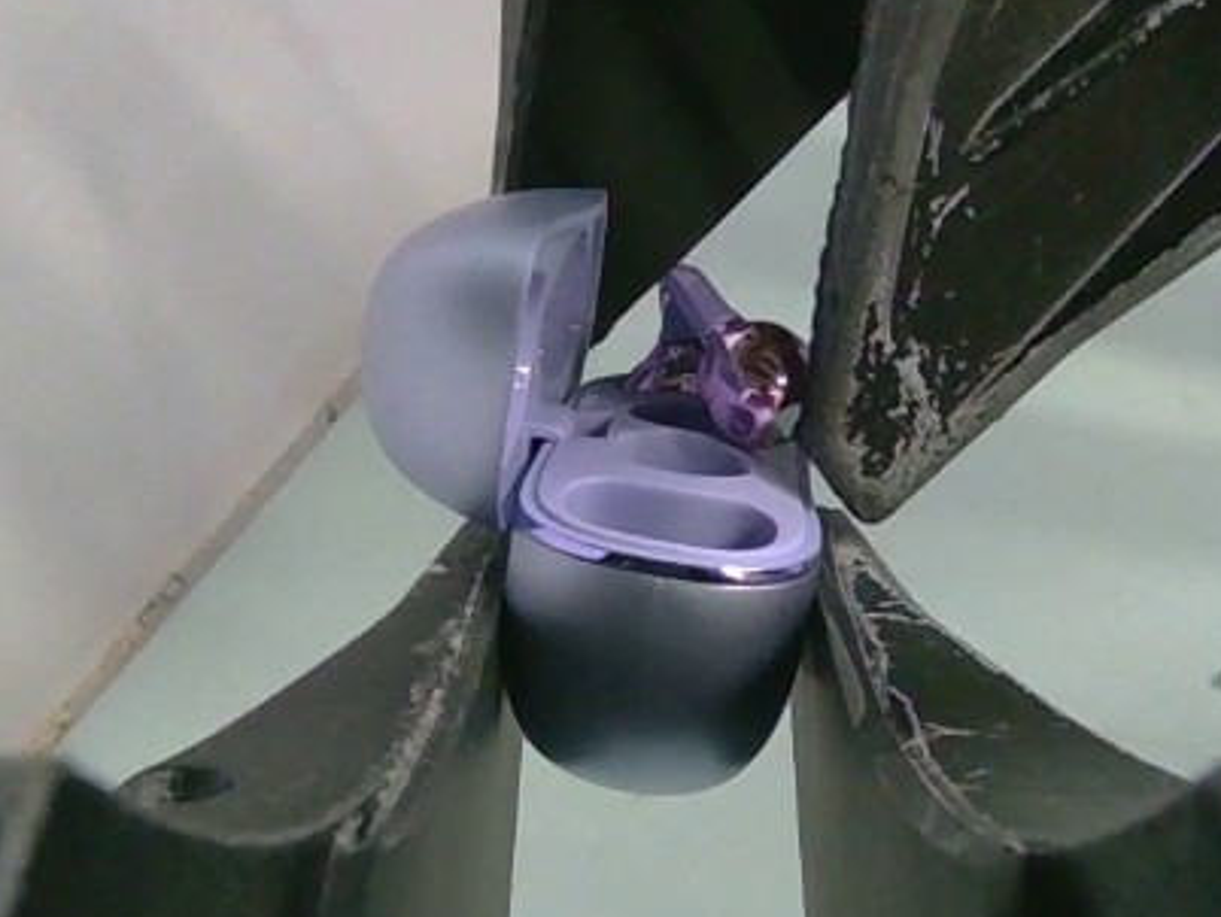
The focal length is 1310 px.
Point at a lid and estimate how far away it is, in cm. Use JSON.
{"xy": [484, 283], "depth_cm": 12.8}
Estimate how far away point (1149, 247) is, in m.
0.14
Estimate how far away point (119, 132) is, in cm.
61.8
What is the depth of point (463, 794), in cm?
7.2
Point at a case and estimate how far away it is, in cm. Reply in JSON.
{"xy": [663, 523], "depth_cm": 11.4}
